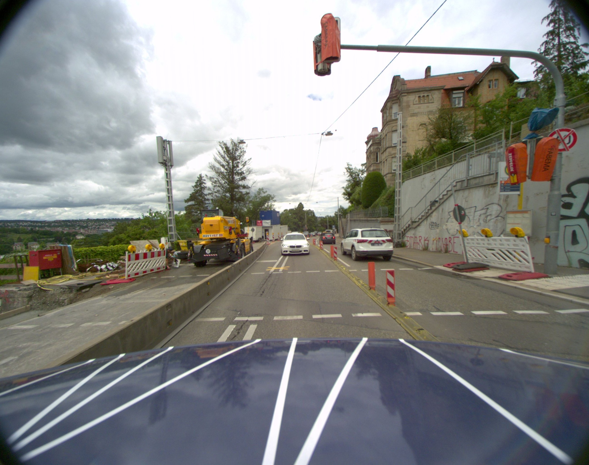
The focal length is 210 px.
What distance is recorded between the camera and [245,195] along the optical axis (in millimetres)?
35554

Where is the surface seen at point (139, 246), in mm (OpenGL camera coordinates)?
(-9522, -707, -12615)

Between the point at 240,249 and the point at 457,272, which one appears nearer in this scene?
the point at 457,272

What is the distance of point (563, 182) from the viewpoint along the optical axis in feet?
20.4

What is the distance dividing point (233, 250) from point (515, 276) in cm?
1021

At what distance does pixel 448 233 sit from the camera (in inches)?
419

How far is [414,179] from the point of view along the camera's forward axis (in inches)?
643

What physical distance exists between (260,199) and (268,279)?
3852 cm

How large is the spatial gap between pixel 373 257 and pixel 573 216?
5.66 metres

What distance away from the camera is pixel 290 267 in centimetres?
968

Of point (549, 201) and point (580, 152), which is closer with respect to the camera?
point (549, 201)

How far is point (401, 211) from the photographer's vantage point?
18.2 metres

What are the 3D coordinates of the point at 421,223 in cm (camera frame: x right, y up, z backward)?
(790, 68, -1295)

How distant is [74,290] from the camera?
22.0 ft

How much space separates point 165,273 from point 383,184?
73.6ft

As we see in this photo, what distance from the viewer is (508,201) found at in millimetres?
7760

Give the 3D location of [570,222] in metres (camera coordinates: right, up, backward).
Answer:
(8.05, 0.35, -6.06)

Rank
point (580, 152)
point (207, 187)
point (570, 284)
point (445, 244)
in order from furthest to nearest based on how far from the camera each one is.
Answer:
1. point (207, 187)
2. point (445, 244)
3. point (580, 152)
4. point (570, 284)

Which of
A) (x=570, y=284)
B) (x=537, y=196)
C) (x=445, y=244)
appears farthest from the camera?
(x=445, y=244)

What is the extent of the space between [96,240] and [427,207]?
6836cm

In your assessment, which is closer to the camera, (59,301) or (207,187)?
(59,301)

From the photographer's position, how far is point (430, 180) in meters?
14.4

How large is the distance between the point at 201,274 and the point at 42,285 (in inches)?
192
